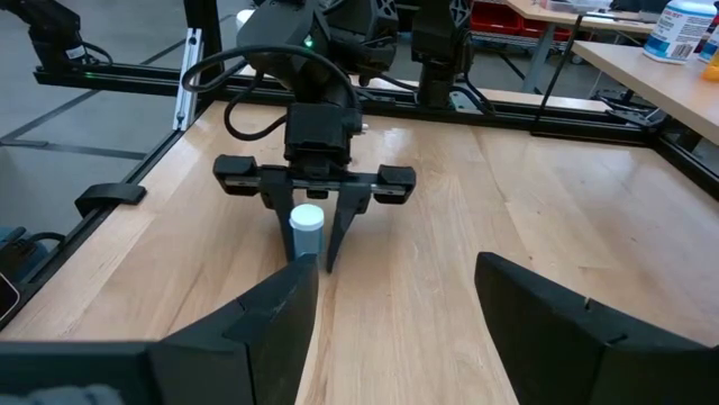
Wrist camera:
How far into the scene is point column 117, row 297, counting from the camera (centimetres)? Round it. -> ~28 centimetres.
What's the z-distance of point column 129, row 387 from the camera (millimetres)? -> ~36 millimetres.
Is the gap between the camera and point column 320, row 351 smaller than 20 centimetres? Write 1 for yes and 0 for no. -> 0
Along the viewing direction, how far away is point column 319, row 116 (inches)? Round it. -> ~12 inches.
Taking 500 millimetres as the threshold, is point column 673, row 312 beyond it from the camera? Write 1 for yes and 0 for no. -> 0
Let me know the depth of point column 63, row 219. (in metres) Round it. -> ~1.55 metres.
